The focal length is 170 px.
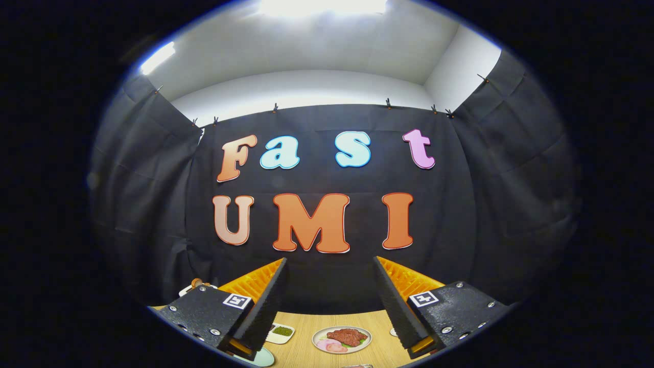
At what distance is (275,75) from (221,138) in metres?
0.99

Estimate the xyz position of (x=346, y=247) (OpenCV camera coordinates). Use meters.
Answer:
(0.066, 0.292, 0.708)

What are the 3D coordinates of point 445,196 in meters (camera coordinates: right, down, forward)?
(0.632, 0.034, 0.771)

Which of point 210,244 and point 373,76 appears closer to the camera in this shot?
point 210,244

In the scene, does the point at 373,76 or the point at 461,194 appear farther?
the point at 373,76

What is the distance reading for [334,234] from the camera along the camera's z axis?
0.73 m

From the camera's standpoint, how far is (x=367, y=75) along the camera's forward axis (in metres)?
1.29

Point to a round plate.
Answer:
(341, 340)

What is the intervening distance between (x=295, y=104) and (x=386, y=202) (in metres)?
0.98

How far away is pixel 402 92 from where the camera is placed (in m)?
1.23

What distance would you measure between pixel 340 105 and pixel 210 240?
1274mm

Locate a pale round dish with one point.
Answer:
(261,358)

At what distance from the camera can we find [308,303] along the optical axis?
2.042 ft

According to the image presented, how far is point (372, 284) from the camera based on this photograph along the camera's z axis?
65.1cm

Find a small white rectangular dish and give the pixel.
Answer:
[280, 332]

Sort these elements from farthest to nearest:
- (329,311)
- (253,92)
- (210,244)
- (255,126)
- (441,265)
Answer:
1. (253,92)
2. (255,126)
3. (210,244)
4. (441,265)
5. (329,311)

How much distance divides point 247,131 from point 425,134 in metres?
1.16

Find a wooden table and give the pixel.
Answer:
[302,321]

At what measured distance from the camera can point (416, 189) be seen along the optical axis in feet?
2.58

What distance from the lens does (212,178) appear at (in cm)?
85.0

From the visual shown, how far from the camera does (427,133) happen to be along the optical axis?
90.2cm
